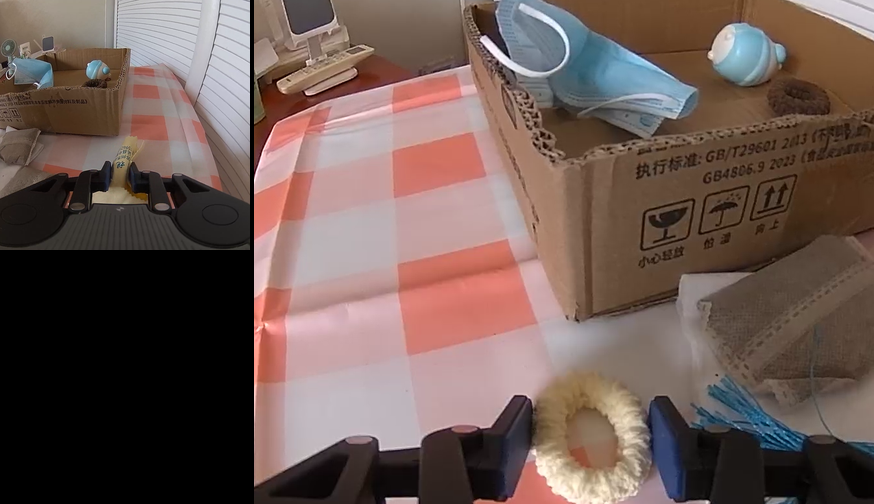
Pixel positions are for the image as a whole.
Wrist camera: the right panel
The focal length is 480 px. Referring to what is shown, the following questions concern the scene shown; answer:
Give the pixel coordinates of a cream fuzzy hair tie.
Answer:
(592, 446)

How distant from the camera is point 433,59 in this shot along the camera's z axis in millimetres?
946

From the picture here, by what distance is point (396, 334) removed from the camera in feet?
0.637

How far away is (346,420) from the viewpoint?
16.4cm

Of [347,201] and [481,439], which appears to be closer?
[481,439]

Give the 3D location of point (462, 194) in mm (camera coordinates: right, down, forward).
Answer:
(-57, -32, 265)

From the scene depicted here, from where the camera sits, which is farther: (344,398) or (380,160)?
(380,160)

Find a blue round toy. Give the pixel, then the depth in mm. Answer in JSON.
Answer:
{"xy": [747, 62], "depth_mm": 304}

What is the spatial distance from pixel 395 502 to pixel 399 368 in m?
0.056

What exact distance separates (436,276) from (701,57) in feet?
0.988

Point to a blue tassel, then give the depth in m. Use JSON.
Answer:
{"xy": [754, 415], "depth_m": 0.152}

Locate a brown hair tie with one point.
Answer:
(797, 97)

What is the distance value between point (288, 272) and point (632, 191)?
0.588 ft

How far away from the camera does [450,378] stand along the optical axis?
180 mm

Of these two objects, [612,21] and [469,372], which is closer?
[469,372]

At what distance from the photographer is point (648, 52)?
1.276 feet

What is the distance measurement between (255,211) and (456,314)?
18.0 cm

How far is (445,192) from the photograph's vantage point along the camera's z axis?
267 millimetres

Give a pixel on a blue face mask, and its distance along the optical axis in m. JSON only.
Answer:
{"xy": [590, 70], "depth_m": 0.278}

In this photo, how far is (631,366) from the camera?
0.180 m

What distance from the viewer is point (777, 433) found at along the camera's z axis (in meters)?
0.145

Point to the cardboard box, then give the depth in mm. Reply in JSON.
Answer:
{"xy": [759, 194], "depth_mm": 176}

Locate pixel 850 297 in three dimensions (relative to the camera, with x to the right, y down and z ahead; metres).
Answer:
(0.115, 0.016, 0.170)
